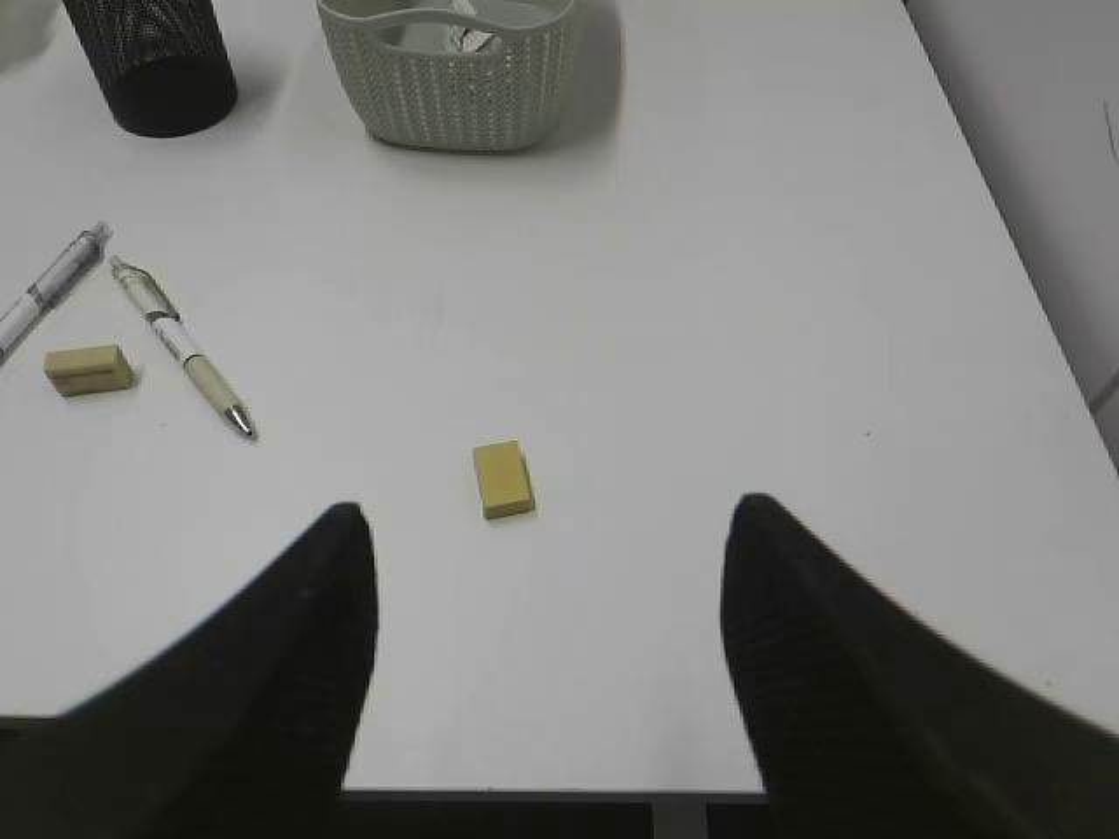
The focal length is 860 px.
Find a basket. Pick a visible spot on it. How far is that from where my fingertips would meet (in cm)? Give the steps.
Where the fingertips would meet: at (554, 566), depth ~ 12.1 cm
Basket: at (425, 95), depth ~ 48.8 cm
Forward = object depth - fingertip depth = 48.8 - 12.1 = 36.7 cm
Right of the fingertips ~ -7.7 cm
Down from the fingertips ~ -19.1 cm
Total distance = sqrt(forward**2 + right**2 + down**2) = sqrt(36.7**2 + (-7.7)**2 + (-19.1)**2) = 42.1 cm
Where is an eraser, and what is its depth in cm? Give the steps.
Position in the image: (499, 464)
Opposite edges: (497, 445), (510, 514)
Span in the image = sqrt((510 - 497)**2 + (514 - 445)**2) = 70 px
Physical span ~ 3.2 cm
Distance from the camera = focal length * physical span / span in the image = 860 * 3.2 / 70 = 39.3 cm
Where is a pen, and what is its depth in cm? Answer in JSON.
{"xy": [137, 284], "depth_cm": 44.7}
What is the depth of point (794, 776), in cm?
9.5
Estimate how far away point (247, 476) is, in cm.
38.7
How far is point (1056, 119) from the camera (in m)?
0.499
